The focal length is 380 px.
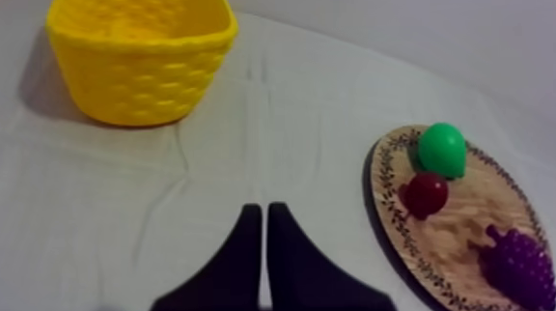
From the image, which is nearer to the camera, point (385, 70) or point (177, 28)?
point (177, 28)

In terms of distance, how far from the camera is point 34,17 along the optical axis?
0.468 metres

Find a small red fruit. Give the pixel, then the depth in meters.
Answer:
[425,195], 0.401 meters

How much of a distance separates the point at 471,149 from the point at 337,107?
24.4 cm

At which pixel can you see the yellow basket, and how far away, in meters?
[138, 70], 0.311 meters

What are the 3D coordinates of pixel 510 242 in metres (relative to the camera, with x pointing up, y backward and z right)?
(-0.105, -0.376, 0.279)

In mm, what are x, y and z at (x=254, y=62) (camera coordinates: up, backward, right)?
(142, -557, -35)

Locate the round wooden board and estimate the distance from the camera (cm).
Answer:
(476, 206), 47.5 cm

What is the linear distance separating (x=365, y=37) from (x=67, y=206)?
0.625 meters

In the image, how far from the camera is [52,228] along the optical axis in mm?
273

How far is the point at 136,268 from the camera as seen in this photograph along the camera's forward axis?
0.277 metres

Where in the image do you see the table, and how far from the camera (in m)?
[79, 226], 0.284 m

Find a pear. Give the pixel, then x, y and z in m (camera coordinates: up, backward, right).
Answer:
(442, 150), at (0.006, -0.458, 0.216)

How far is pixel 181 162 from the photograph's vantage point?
1.232 ft

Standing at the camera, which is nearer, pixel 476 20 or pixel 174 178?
pixel 174 178

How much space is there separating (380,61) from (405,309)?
519 millimetres

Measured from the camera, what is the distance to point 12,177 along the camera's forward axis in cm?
28.9

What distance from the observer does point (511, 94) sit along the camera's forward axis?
814 millimetres

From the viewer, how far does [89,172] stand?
0.328 meters

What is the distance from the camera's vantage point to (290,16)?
0.681 m

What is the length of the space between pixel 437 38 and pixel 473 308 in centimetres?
57.5

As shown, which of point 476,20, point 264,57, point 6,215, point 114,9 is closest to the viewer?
point 6,215
